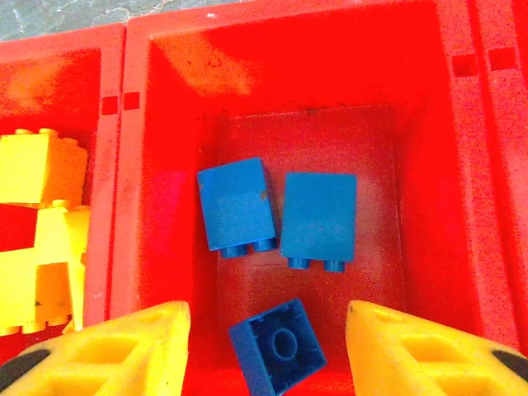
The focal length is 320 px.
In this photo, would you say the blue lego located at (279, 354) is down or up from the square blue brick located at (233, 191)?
Down.
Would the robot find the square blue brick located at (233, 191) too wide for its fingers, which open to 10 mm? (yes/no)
Yes.
